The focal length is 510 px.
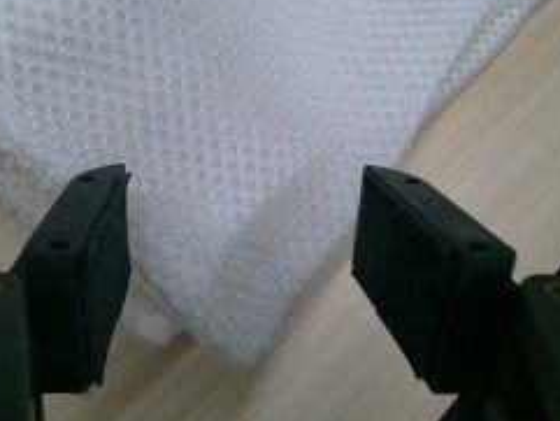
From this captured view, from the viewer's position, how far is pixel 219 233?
12.3 centimetres

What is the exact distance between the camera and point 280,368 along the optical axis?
14.1 cm

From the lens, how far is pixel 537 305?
0.074 m

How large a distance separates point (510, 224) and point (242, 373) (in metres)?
0.095

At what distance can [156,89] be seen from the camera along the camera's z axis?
0.432 ft

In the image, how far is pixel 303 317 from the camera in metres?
0.145

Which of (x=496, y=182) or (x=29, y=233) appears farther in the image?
(x=496, y=182)

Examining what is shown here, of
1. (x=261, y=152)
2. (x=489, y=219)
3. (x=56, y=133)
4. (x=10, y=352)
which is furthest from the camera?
(x=489, y=219)

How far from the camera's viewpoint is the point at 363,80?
0.157 metres

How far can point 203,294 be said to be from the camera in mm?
114

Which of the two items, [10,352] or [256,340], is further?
[256,340]

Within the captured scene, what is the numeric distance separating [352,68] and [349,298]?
6.9cm

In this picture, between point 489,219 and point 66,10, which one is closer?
point 66,10

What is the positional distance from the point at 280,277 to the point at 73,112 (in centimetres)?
6.6

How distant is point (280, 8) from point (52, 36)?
0.223ft

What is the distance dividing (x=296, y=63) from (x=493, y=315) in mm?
97

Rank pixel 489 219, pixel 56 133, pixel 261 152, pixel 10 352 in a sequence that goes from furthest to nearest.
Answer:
pixel 489 219
pixel 261 152
pixel 56 133
pixel 10 352

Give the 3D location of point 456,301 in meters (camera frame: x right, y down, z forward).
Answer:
(0.026, 0.013, 0.079)

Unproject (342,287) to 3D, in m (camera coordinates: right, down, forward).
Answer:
(0.017, 0.022, 0.149)

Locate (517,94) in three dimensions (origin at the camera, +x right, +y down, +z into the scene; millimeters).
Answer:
(76, -38, 176)

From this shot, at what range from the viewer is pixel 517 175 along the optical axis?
171mm

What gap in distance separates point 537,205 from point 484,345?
0.104m

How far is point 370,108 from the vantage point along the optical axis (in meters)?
0.153
